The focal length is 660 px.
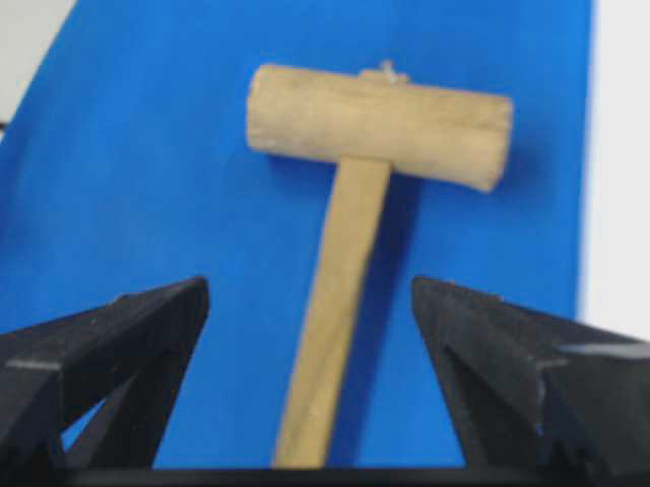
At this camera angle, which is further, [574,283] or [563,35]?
[563,35]

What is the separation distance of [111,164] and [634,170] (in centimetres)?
25.3

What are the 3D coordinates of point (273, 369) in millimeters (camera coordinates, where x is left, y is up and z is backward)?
(20, -49, -274)

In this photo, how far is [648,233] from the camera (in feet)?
0.924

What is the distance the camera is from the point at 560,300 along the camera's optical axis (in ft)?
0.894

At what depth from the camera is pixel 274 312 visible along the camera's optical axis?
0.287 m

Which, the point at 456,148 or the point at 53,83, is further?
the point at 53,83

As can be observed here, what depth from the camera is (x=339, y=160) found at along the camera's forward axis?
0.295 metres

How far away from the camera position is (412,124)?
28.3 cm

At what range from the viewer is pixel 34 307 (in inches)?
12.03

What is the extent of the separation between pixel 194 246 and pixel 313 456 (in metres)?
0.115

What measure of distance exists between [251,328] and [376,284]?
0.188ft

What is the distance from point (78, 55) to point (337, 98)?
0.181 metres

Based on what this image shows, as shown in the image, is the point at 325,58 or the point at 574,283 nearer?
the point at 574,283

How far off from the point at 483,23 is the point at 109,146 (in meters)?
0.209

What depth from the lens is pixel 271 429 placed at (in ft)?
0.861

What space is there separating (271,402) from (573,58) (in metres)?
0.227

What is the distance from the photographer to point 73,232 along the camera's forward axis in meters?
0.323

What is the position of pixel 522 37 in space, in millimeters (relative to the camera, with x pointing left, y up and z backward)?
(-105, 113, -345)

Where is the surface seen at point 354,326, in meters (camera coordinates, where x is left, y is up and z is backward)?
(-0.014, -0.031, -0.279)

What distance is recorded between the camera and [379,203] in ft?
0.934
